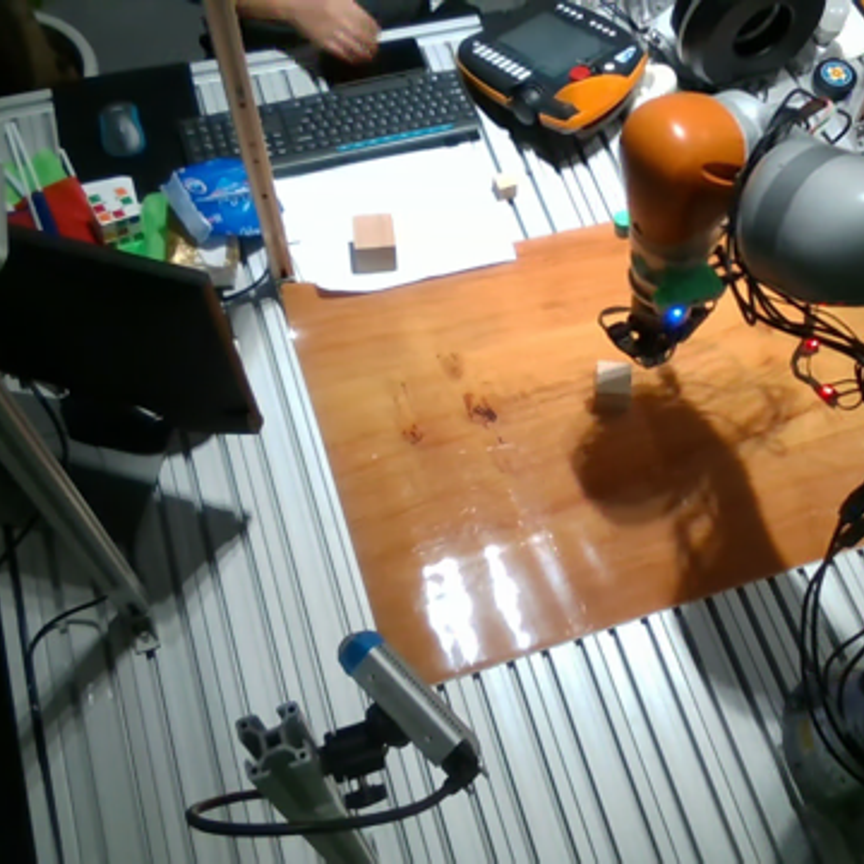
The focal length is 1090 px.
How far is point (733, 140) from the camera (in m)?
1.047
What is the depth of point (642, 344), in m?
1.375
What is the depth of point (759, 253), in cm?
94.8
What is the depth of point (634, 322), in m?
1.314
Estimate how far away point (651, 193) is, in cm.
106.5
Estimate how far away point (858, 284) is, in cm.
90.7
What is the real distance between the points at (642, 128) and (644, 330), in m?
0.334
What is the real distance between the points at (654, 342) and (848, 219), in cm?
48.6
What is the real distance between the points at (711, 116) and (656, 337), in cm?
35.5
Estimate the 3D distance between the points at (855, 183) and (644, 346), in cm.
51.3
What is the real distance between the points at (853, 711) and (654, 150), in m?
0.625
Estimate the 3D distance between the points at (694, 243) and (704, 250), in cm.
2.8
